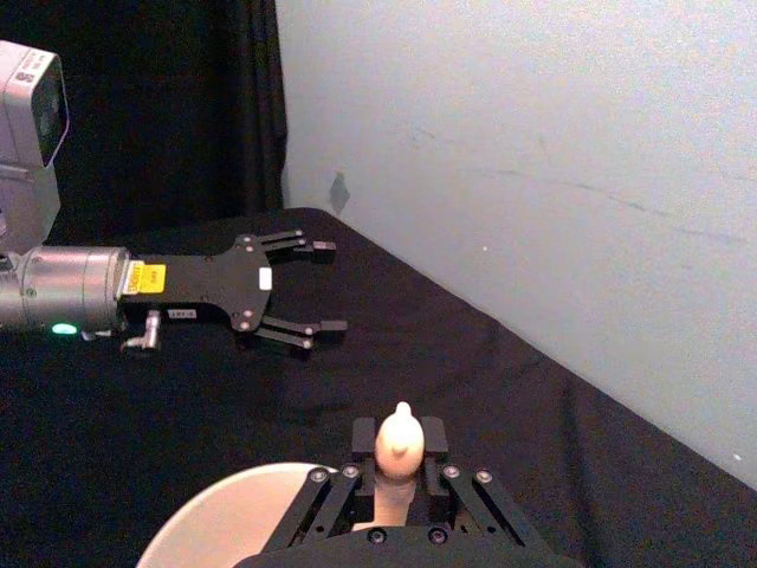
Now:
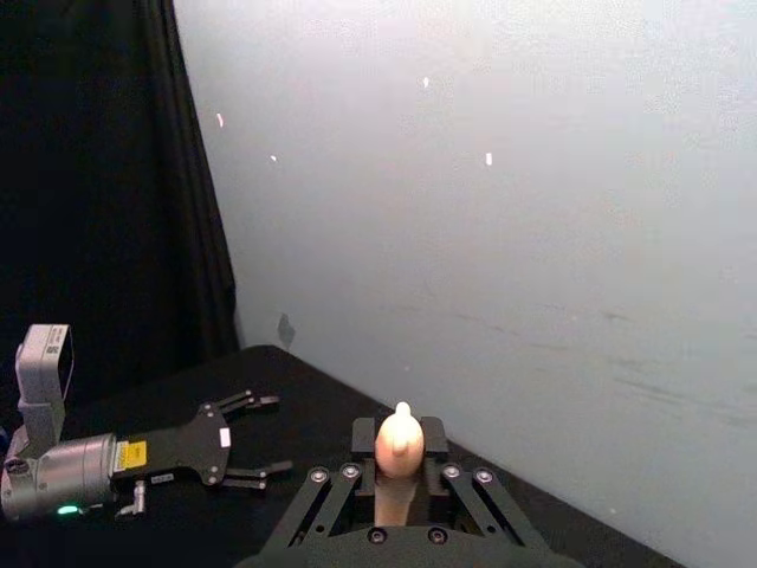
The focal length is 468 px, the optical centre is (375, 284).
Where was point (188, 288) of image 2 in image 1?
[235, 131]
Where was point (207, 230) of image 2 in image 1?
[263, 63]
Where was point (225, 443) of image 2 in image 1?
[264, 285]
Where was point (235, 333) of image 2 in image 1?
[282, 189]
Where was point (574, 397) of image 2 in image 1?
[729, 306]
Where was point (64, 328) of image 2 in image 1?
[49, 57]
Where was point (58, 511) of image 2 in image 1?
[52, 329]
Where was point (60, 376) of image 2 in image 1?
[40, 131]
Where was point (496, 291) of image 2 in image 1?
[647, 152]
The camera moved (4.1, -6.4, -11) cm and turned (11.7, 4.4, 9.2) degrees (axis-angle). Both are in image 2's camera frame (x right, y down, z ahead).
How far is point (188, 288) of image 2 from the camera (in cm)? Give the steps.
Same point in image 1: (235, 131)
Lens distortion: small
With the camera's turn undone = (235, 131) rotated by (-11.7, -4.4, -9.2) degrees = (186, 255)
Disparity in y = 255 - 288 = -33 px
Pixels from centre = 255 - 284 = -29 px
Depth = (focal length · move down - pixels from centre · move ahead) / disparity = (468 · (-6.4) - (-29) · (-11)) / (-33) = (-2995.2 - 319) / (-33) = -3314.2 / (-33) = 100.4 cm
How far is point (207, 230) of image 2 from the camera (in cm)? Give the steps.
Same point in image 1: (263, 63)
Lens distortion: small
With the camera's turn undone = (263, 63) rotated by (-11.7, -4.4, -9.2) degrees = (208, 189)
Disparity in y = 189 - 230 = -41 px
Pixels from centre = 189 - 284 = -95 px
Depth = (focal length · move down - pixels from centre · move ahead) / disparity = (468 · (-6.4) - (-95) · (-11)) / (-41) = (-2995.2 - 1045) / (-41) = -4040.2 / (-41) = 98.5 cm
